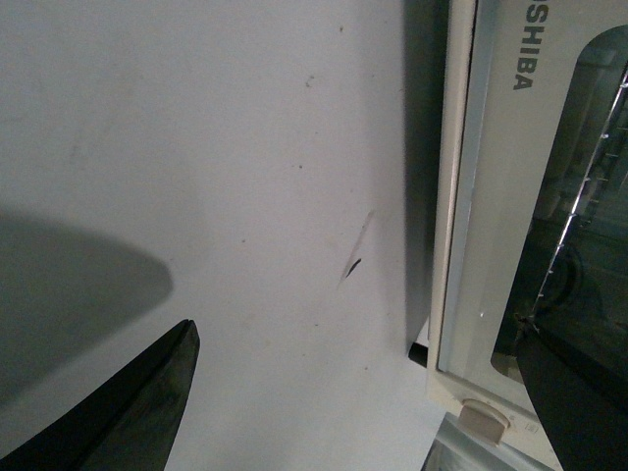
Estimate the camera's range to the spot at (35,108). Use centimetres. 6.6 centimetres
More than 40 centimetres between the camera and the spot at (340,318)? No
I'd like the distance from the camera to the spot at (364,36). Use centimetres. 14.1 centimetres
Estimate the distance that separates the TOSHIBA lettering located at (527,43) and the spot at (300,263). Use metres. 0.111 metres
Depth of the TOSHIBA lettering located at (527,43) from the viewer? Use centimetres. 13.3 centimetres
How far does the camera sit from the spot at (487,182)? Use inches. 6.9 inches
